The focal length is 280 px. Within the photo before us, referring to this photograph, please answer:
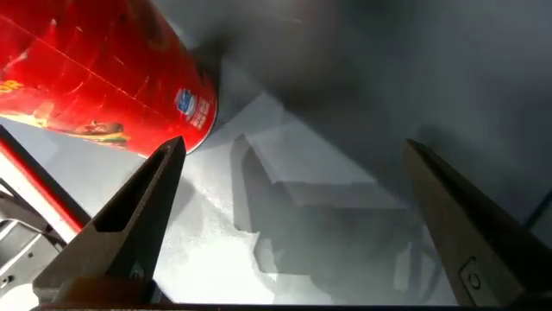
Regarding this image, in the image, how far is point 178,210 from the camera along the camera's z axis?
0.189 m

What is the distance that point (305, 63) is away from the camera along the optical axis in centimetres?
19.6

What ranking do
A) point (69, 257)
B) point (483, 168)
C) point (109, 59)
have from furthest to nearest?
point (483, 168) → point (109, 59) → point (69, 257)

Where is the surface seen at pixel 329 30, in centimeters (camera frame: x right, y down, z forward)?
(3.9, -8.7, 19.7)

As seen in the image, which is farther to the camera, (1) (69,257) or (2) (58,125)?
(2) (58,125)

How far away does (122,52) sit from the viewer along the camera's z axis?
0.101 meters

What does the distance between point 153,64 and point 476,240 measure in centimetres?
12.9

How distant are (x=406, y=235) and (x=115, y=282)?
0.537 ft

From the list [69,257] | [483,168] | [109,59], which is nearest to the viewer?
[69,257]

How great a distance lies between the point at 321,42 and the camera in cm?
19.6

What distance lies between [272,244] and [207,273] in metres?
0.046

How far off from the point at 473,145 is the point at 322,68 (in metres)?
0.108

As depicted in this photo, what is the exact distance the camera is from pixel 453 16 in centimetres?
18.9

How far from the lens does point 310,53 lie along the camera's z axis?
19.6 centimetres

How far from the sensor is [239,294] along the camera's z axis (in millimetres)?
178

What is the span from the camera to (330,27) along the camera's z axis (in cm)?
19.7

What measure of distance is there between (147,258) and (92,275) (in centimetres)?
2.3

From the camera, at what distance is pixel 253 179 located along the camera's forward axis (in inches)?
7.47

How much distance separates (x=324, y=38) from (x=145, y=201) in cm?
16.5

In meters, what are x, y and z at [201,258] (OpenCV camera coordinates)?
(-0.048, 0.068, 0.183)

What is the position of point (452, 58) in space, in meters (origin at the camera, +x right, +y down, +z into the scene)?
(0.117, -0.063, 0.184)

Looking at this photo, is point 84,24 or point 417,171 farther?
point 417,171

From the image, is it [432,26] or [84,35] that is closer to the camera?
[84,35]
